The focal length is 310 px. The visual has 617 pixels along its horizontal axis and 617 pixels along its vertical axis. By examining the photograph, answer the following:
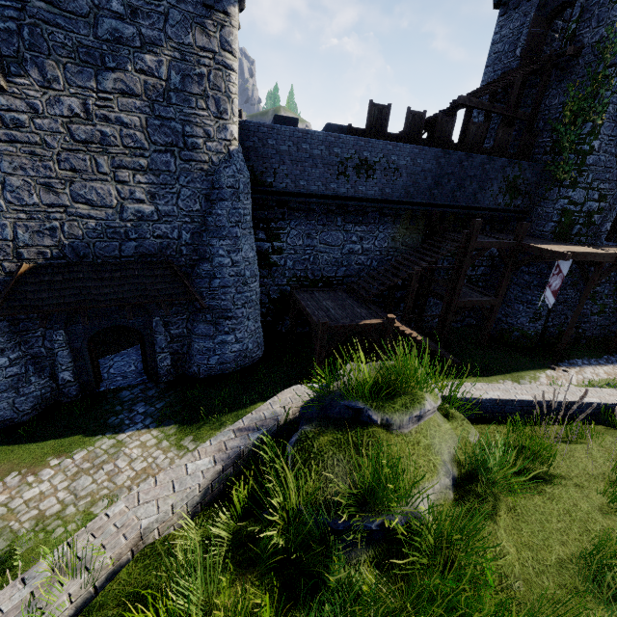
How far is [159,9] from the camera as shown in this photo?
898cm

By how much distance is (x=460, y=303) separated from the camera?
15.9 metres

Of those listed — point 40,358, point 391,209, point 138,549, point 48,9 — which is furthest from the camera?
point 391,209

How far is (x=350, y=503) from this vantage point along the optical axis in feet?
10.8

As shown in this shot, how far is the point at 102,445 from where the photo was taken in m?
9.98

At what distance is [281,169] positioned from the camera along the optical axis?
13.6 metres

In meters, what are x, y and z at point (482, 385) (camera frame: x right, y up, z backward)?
(3.70, -1.63, -6.55)

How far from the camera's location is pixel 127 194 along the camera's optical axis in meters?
10.3

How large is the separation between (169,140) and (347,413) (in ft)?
34.7

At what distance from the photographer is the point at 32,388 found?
10867 millimetres

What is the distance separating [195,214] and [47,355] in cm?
730

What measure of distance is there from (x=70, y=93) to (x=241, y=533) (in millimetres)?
11808

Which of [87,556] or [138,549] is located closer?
[87,556]

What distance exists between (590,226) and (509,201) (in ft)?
15.3

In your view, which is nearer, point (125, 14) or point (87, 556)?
point (87, 556)

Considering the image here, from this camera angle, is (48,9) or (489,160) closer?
(48,9)

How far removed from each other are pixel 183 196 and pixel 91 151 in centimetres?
284

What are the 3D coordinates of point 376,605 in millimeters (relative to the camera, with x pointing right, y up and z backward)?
(601, -2630, -2729)

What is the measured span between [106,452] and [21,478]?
2049 millimetres

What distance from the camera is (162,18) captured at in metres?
9.09

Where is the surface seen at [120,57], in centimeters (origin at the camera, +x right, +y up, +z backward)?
(-549, 731, -898)

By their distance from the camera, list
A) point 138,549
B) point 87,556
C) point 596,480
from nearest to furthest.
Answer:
point 87,556
point 138,549
point 596,480

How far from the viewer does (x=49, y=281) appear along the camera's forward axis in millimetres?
9906
